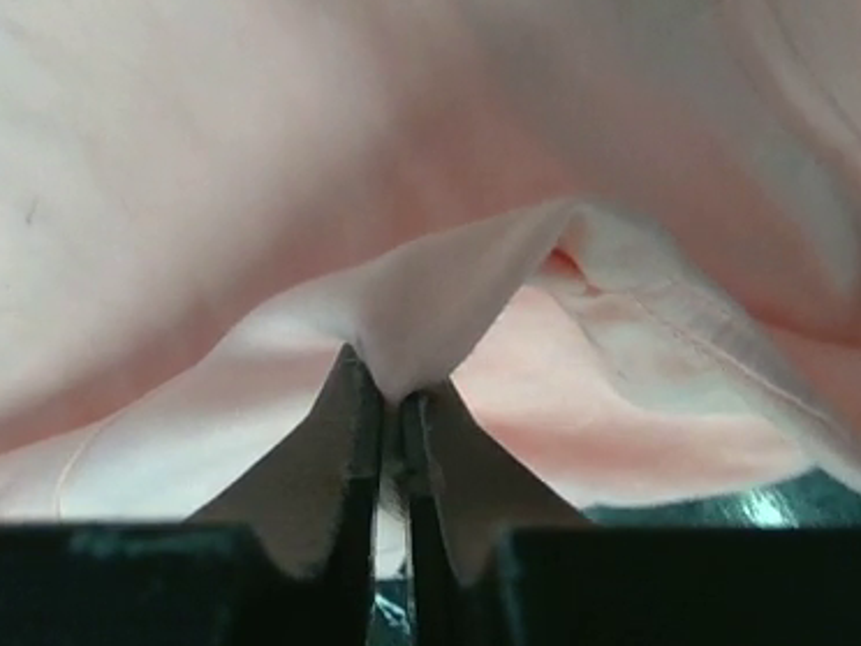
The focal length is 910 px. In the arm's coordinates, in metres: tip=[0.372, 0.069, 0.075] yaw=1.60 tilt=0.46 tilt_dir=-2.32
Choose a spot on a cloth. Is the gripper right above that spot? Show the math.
Cloth: at (140, 45)
Where the gripper would land: (495, 183)
Offset right in the picture ≈ -0.086 m
Offset up in the picture ≈ 0.025 m
Picture right, in the arm's axes = (cos(yaw), sin(yaw)) = (cos(1.60), sin(1.60)) = (-0.029, 1.000)
Picture up, in the arm's axes = (-sin(yaw), cos(yaw)) = (-1.000, -0.029)
Move = offset right × picture right + offset up × picture up = -0.086 × (-0.029, 1.000) + 0.025 × (-1.000, -0.029) = (-0.023, -0.087) m
Target = tip + move = (0.372, 0.069) + (-0.023, -0.087) = (0.349, -0.018) m
Distance to move = √((-0.023)² + (-0.087)²) = 0.090 m
Lined up (within 0.02 m)? 0.090 ≥ 0.02, so no
